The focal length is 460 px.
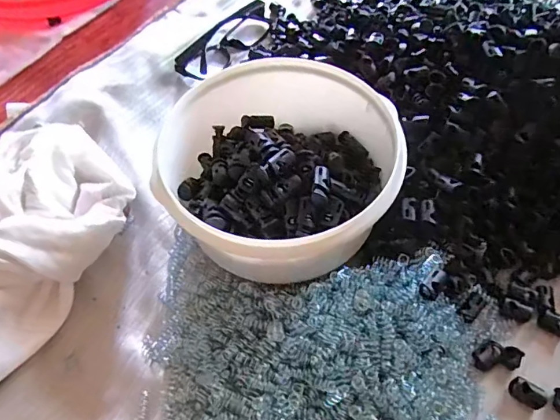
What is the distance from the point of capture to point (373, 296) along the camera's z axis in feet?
0.981

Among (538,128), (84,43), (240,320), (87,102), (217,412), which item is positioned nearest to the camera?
(217,412)

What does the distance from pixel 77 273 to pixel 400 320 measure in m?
0.216

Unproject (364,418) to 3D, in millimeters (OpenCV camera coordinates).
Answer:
(49, 122, 268)

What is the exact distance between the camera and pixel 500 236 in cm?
34.1

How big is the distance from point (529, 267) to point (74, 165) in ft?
1.126

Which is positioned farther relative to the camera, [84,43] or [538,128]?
[84,43]

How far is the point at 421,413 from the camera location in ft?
0.891

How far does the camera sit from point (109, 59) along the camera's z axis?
47.0 centimetres

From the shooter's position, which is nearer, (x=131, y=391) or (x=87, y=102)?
(x=131, y=391)

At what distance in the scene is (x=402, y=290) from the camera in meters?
0.300

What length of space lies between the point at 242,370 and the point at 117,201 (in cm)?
15.3

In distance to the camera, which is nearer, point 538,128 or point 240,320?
point 240,320

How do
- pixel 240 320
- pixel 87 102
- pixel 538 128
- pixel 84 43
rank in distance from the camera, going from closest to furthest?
pixel 240 320
pixel 538 128
pixel 87 102
pixel 84 43

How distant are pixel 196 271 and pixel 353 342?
12.6 cm

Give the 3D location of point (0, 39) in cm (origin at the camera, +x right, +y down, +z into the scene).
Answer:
(-31.2, -19.0, 51.2)

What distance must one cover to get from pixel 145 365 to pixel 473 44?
34.0 cm

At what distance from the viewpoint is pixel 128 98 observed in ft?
1.402

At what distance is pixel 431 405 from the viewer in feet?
0.903

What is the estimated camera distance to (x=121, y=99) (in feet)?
1.396

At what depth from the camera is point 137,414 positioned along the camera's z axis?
0.925 ft

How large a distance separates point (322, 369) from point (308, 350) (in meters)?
0.013

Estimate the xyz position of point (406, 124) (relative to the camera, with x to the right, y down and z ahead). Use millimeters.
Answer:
(95, -64, 346)
